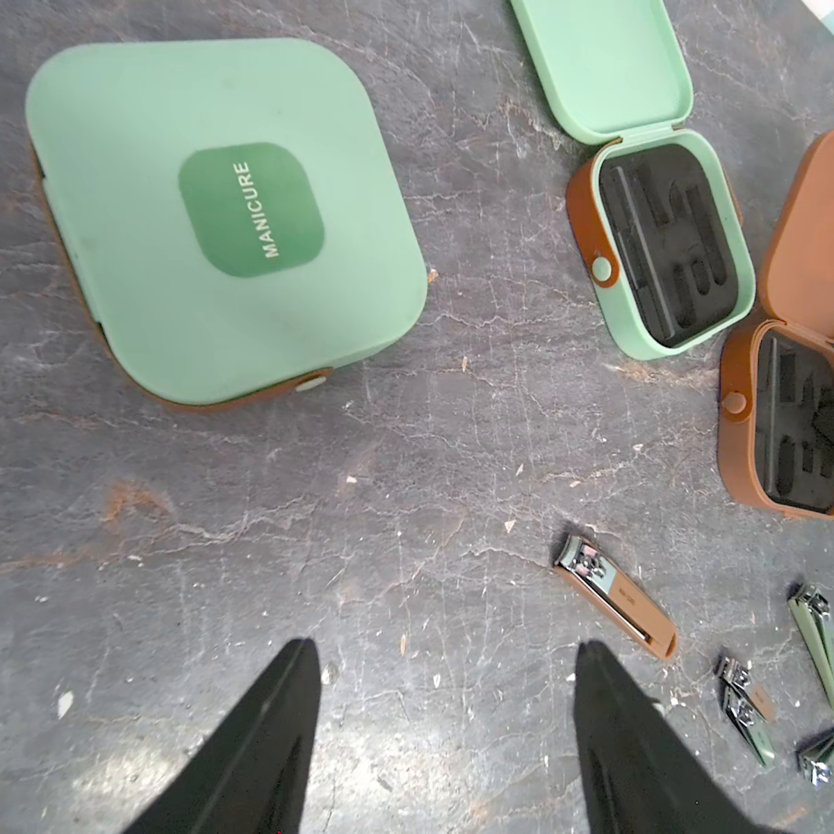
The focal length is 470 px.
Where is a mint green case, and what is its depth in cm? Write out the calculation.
Pixel: (221, 186)
Opposite edges: (68, 257), (385, 151)
Size in the image = √((385 - 68)² + (257 - 151)²) = 334 px
Physical size ≈ 10.7 cm
Distance from the camera = focal length × physical size / size in the image = 470 × 10.7 / 334 = 15.1 cm
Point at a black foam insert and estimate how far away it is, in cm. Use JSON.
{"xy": [656, 192], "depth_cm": 25.9}
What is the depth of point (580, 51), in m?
0.240
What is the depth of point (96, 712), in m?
0.145
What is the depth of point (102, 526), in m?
0.150
